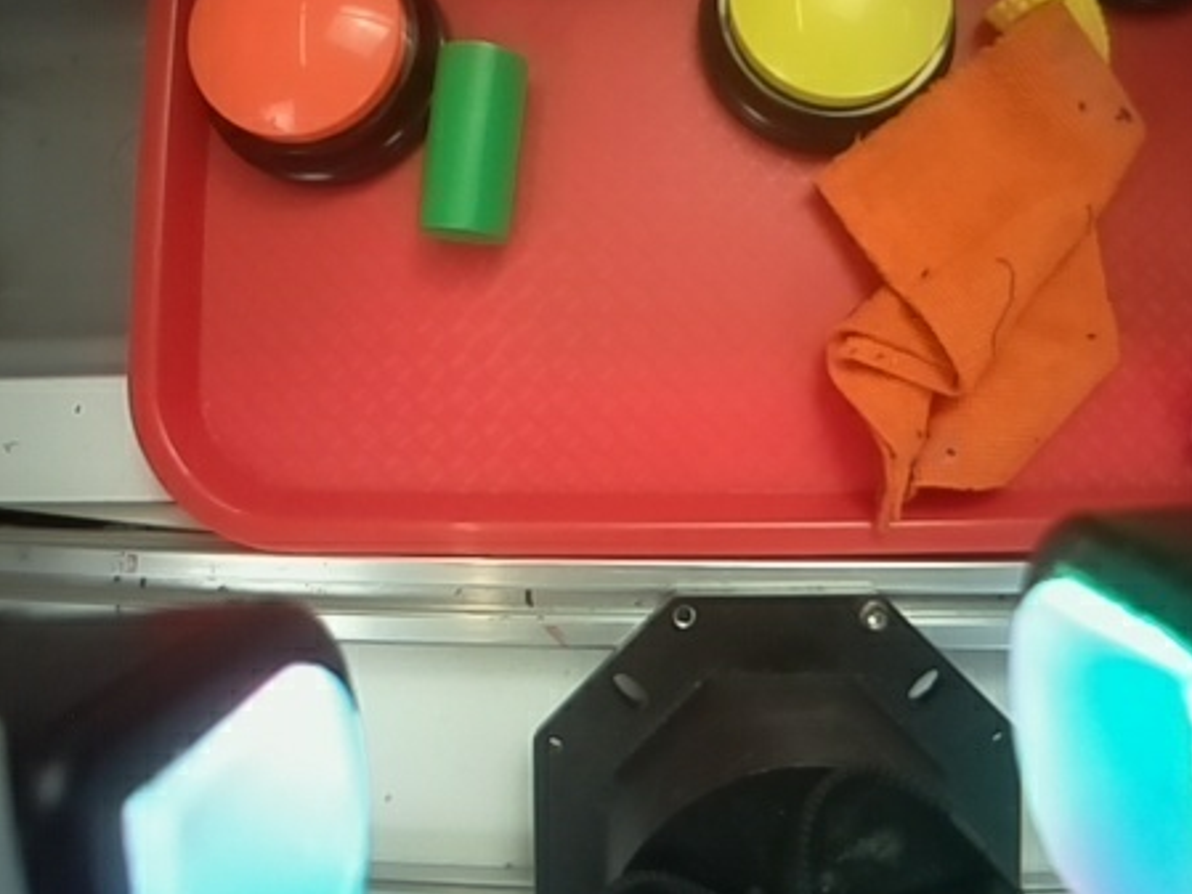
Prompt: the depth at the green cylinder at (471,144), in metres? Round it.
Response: about 0.27 metres

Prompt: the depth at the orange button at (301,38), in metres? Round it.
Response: about 0.27 metres

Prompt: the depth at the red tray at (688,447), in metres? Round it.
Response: about 0.29 metres

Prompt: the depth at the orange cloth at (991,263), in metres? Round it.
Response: about 0.27 metres

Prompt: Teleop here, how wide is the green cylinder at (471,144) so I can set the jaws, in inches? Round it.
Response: about 1 inch

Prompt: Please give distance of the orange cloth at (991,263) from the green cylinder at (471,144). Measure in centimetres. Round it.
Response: about 17 centimetres

